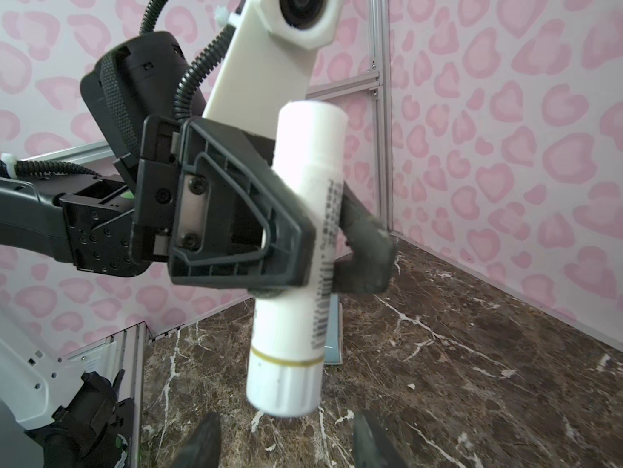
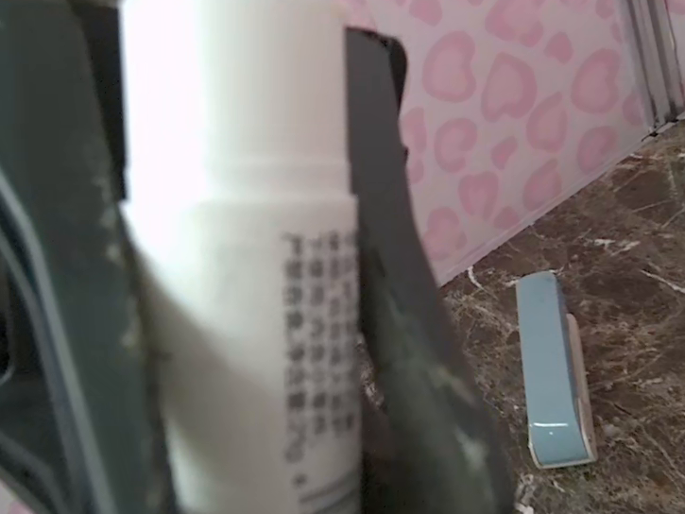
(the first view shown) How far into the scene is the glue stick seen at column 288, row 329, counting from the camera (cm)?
The z-distance from the camera to the glue stick seen at column 288, row 329 is 8.4 centimeters.

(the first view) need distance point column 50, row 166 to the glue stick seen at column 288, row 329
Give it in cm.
The actual distance between point column 50, row 166 and the glue stick seen at column 288, row 329 is close to 26.7 centimeters.

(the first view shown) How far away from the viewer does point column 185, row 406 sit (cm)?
In camera coordinates, point column 185, row 406 has a depth of 46.6 centimeters.

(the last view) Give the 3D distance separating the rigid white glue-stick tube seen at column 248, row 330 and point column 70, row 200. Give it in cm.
The segment joining the rigid white glue-stick tube seen at column 248, row 330 and point column 70, row 200 has a length of 2.2 centimeters.

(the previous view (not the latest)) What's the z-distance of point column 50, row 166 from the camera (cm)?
Seen from the camera, point column 50, row 166 lies at a depth of 22.2 centimeters.

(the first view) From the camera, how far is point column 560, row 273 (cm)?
The camera depth at point column 560, row 273 is 54.5 centimeters.

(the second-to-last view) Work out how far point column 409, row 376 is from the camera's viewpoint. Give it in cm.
The camera depth at point column 409, row 376 is 47.1 centimeters.

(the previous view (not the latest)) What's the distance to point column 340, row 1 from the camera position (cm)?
Point column 340, row 1 has a depth from the camera of 12.2 centimeters.

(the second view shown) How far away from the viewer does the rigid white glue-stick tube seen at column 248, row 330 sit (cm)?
The z-distance from the camera to the rigid white glue-stick tube seen at column 248, row 330 is 5.8 centimeters.

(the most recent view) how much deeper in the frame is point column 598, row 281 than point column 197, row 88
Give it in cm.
Behind point column 197, row 88, at a greater camera distance, sits point column 598, row 281, by 53.6 centimeters.

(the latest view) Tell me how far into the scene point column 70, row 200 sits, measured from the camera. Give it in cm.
Looking through the camera, point column 70, row 200 is about 6.2 centimeters away.

